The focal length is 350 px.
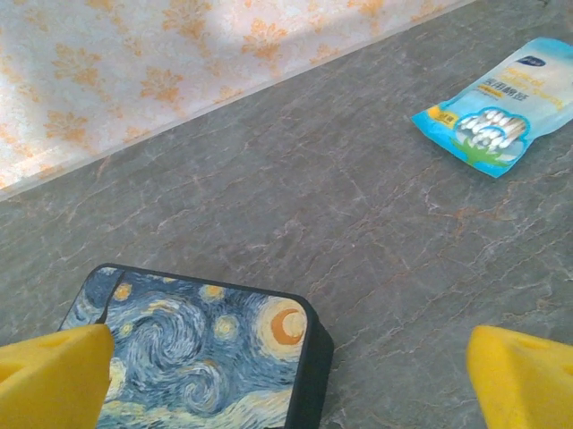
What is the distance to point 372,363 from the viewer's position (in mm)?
238

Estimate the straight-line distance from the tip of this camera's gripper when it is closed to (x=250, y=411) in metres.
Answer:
0.106

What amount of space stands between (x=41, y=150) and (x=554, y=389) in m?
0.582

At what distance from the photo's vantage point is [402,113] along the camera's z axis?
1.162ft

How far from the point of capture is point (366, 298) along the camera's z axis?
0.263 meters

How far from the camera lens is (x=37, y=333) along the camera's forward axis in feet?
1.097

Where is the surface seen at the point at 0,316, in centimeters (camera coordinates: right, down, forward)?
(-30.1, 11.0, 36.0)

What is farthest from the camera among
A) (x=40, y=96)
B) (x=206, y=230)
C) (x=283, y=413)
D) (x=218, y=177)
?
(x=40, y=96)

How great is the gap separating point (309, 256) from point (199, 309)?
0.112m

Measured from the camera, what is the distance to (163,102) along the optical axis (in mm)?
468

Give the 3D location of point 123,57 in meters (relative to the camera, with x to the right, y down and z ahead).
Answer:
(-0.199, -0.184, 0.414)

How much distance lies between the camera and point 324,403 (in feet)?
0.763

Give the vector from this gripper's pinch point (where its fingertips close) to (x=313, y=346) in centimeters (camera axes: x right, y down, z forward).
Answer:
(1.3, 4.0, 10.2)

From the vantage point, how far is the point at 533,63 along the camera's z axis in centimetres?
32.6

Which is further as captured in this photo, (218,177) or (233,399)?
(218,177)

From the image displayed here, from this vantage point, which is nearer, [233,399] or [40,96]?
[233,399]

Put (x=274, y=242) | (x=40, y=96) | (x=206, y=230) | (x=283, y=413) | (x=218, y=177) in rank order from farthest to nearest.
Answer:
1. (x=40, y=96)
2. (x=218, y=177)
3. (x=206, y=230)
4. (x=274, y=242)
5. (x=283, y=413)

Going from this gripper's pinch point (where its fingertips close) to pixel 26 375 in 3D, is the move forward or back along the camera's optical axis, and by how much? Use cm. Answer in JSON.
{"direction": "back", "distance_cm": 2.7}

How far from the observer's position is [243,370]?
185 mm

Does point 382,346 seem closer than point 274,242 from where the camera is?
Yes

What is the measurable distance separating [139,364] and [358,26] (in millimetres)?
449

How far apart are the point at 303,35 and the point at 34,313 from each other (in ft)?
1.437

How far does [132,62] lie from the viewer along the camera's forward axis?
42.0 centimetres

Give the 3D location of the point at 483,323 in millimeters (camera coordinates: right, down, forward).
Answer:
(129, 75, 232)

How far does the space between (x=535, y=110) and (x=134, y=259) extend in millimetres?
393

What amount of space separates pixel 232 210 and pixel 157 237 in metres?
0.084

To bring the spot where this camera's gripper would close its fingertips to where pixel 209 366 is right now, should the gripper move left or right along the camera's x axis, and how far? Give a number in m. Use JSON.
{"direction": "left", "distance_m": 0.045}
